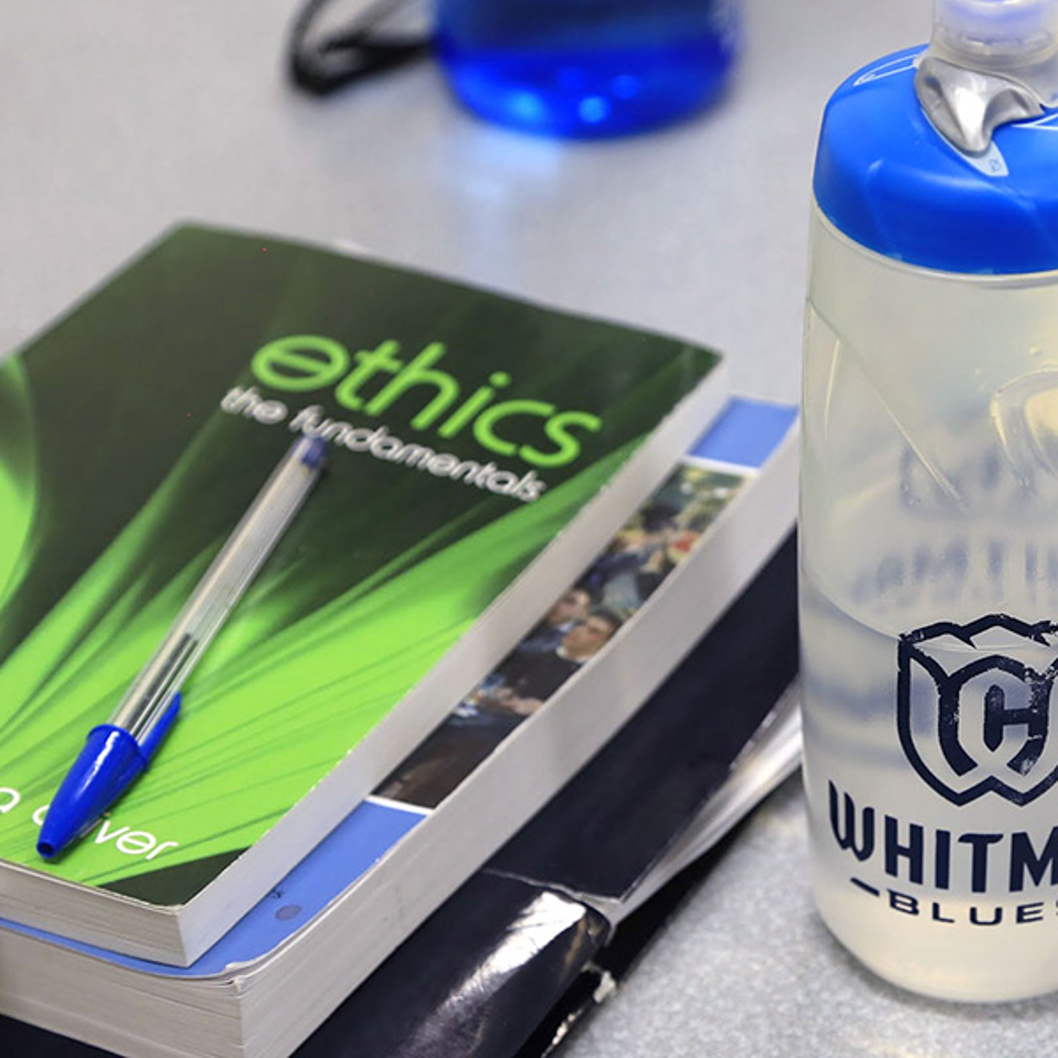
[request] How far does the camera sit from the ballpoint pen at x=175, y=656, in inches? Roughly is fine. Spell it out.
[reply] Twenty-nine inches
